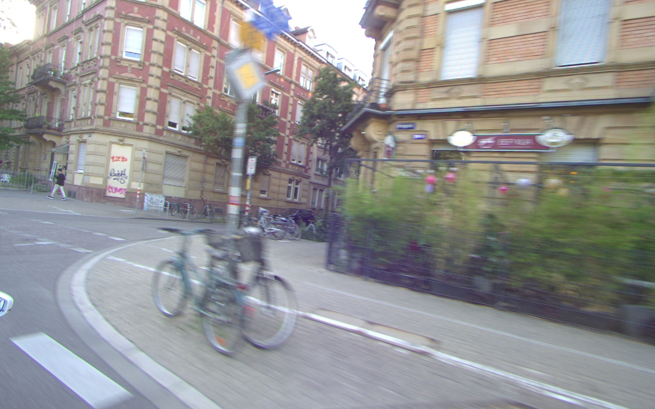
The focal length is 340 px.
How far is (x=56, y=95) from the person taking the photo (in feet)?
83.8

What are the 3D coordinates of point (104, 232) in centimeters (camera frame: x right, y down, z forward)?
(-687, 57, 1031)

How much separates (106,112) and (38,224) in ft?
41.6

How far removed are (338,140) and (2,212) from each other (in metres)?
13.6

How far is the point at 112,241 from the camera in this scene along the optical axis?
9.04 meters

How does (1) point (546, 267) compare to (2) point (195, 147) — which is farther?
(2) point (195, 147)

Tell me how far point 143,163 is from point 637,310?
18936 millimetres

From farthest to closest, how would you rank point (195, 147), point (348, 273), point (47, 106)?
point (47, 106), point (195, 147), point (348, 273)

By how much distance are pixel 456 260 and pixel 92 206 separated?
20181mm

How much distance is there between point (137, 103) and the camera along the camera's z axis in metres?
20.8

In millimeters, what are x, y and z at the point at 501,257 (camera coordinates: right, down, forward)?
(2993, 735, 5834)

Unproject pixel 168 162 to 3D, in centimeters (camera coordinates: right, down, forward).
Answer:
(-1067, -328, 2237)

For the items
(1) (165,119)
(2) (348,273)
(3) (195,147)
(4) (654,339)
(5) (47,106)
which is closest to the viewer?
(4) (654,339)

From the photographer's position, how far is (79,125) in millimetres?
21920

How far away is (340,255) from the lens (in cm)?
760

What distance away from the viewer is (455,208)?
21.5ft

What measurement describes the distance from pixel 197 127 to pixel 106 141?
18.2 ft

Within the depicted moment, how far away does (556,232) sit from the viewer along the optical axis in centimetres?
560

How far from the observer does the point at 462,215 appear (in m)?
6.47

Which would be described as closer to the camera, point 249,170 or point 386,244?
point 386,244

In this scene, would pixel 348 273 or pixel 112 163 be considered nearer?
pixel 348 273

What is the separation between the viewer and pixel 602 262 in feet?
17.1

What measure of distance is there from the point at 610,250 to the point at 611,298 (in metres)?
0.70
